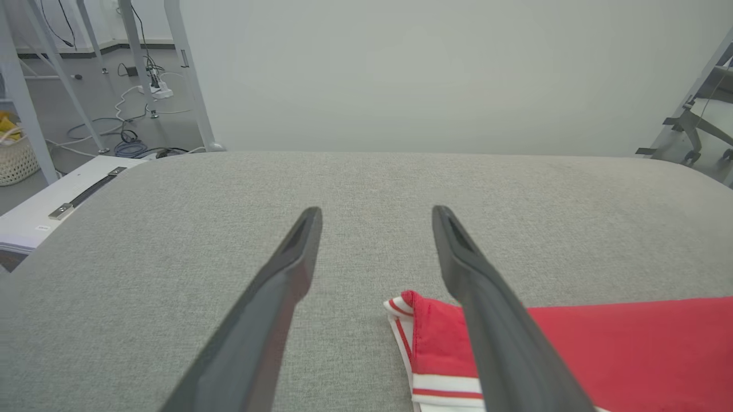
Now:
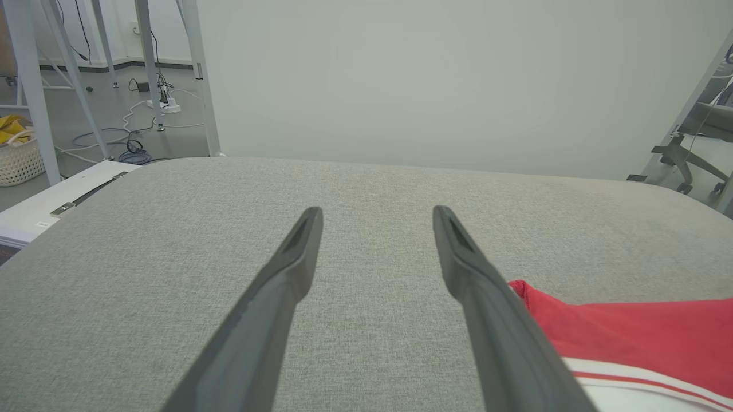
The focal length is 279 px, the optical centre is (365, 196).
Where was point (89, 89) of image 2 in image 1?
[78, 77]
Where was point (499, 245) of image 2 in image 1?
[505, 242]
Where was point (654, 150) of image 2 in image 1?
[665, 122]
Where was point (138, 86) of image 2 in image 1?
[128, 70]
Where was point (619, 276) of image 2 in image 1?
[630, 271]
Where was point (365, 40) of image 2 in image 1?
[358, 15]
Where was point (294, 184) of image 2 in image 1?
[290, 182]
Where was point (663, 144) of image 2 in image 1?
[676, 115]
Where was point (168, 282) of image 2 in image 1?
[165, 302]
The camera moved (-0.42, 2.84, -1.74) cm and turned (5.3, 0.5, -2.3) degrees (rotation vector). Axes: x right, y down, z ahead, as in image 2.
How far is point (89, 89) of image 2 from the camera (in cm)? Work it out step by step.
In image 1: (78, 77)
Lens distortion: too large to triangulate
Depth by eye ≈ 194.3 cm
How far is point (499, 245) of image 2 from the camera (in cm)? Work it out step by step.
In image 1: (505, 242)
Lens distortion: small
Corrected for the turn = (505, 242) rotated by (-5.3, -0.5, 2.3) degrees = (502, 274)
Disparity in y = 274 − 245 = 29 px
Pixels from centre = 274 − 196 = 78 px
Depth = (focal length × move down − pixels from centre × move ahead) ÷ disparity = (279 × 2.84 − 78 × (-1.74)) ÷ 29 = (792.36 − (-135.72)) ÷ 29 = 928.08 ÷ 29 = 32.0 cm
